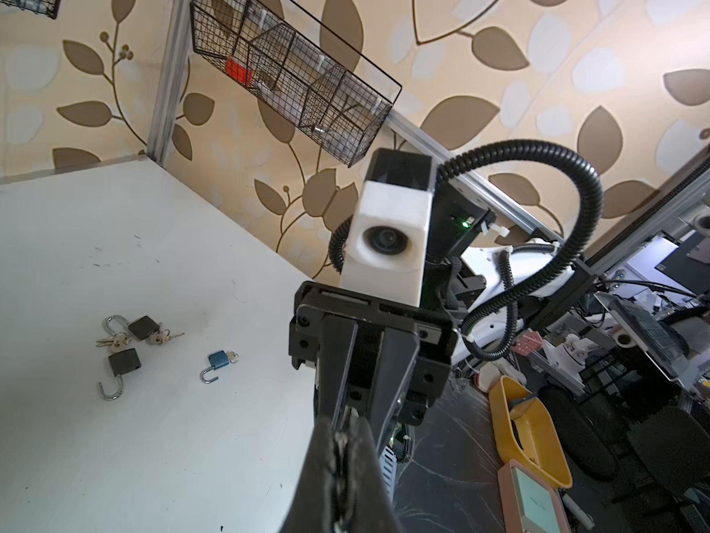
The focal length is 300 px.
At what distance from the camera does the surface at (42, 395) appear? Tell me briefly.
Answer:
Approximately 34.3 cm.
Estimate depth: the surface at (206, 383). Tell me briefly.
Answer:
45.6 cm, roughly.
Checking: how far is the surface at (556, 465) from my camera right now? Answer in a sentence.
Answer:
The surface at (556, 465) sits about 71.2 cm away.
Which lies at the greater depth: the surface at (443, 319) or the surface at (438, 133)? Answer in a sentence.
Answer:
The farther one is the surface at (438, 133).
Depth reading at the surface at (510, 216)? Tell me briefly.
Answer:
About 64.6 cm.
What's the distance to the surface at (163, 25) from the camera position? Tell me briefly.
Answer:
Somewhere near 63.2 cm.
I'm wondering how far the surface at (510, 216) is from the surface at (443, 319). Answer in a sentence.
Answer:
The distance is about 55.6 cm.
